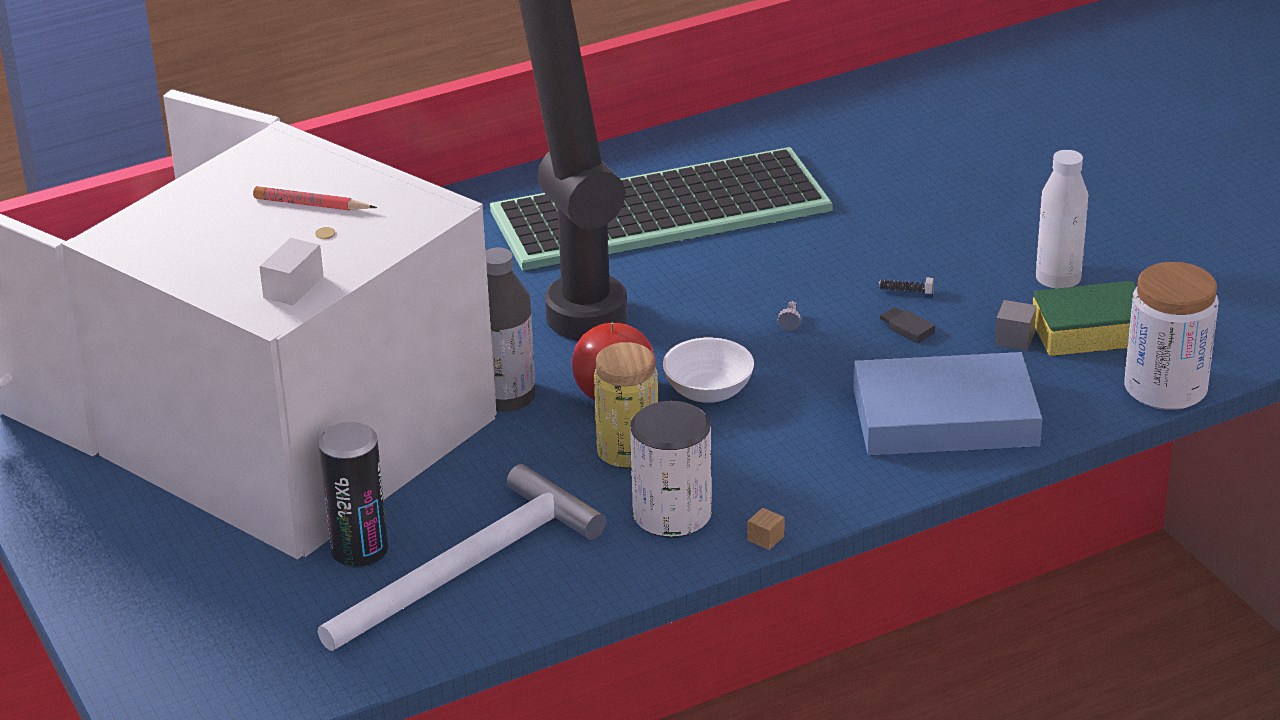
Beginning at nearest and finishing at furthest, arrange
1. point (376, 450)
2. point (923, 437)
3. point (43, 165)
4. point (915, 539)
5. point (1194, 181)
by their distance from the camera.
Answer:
point (376, 450), point (923, 437), point (1194, 181), point (915, 539), point (43, 165)

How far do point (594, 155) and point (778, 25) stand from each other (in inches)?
21.75

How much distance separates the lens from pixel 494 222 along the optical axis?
9.524 ft

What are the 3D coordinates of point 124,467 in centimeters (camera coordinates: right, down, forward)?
(-50.2, 10.5, 254.5)

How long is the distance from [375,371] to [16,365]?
39.4 centimetres

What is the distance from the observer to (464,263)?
2469mm

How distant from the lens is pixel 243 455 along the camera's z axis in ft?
7.870

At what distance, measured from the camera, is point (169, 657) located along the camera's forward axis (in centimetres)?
231.6

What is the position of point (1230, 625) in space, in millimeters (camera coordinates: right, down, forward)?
(843, 379, 3732)

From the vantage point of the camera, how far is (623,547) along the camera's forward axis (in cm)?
242.8

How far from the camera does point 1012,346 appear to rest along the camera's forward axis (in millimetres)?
2678

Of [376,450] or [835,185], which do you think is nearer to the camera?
[376,450]

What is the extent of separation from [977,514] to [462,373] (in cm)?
135.4

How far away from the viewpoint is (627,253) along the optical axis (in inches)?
111.98

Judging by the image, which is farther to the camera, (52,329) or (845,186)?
(845,186)

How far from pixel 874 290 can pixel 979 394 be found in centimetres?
25.7

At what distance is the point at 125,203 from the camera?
9.139 feet
